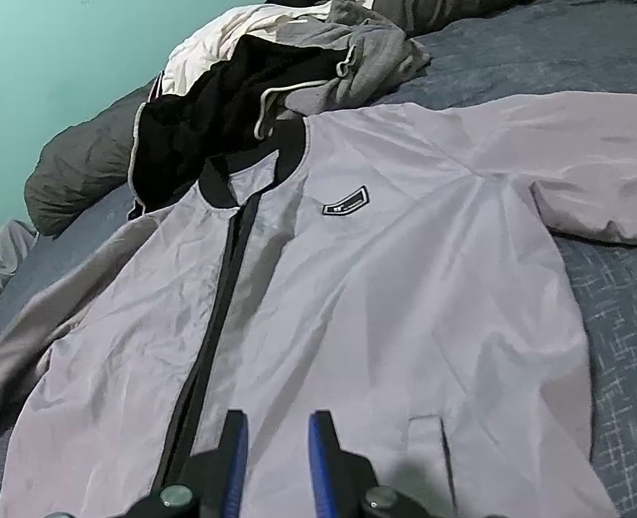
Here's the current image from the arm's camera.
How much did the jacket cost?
I can't tell the jacket's price from a photo.
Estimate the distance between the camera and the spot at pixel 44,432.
26.8 centimeters
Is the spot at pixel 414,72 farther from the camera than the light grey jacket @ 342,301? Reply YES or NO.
YES
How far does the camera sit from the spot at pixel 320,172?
40.1 centimeters
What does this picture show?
A pale zip-up jacket is spread out on a bed, with other clothes and pillows behind it and a gripper's two fingers at the bottom edge.
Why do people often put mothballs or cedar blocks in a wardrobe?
They help keep moths from damaging the clothes.
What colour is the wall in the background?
Light turquoise green
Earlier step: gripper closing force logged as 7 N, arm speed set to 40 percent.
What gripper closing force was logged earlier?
7 N
